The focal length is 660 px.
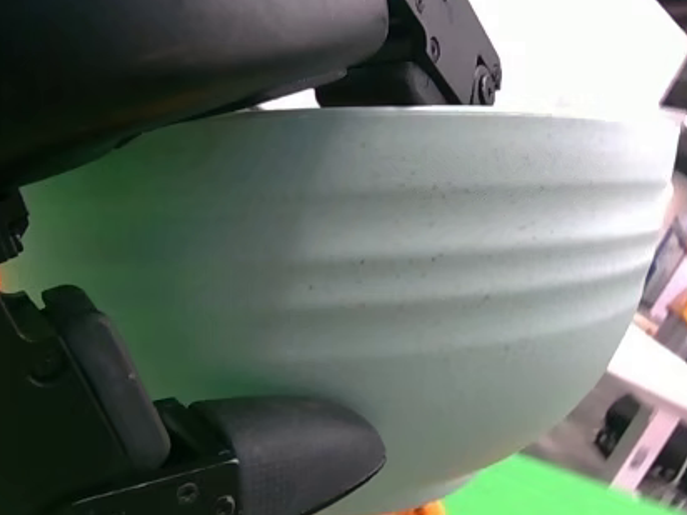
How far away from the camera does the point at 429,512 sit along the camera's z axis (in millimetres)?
336

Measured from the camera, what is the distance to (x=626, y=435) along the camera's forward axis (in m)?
1.308

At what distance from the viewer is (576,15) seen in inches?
82.90

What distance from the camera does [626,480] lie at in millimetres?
1288

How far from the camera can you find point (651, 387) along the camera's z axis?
1.218 meters

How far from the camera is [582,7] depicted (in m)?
2.107

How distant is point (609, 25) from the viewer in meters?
2.175

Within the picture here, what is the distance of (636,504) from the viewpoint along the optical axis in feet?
2.334
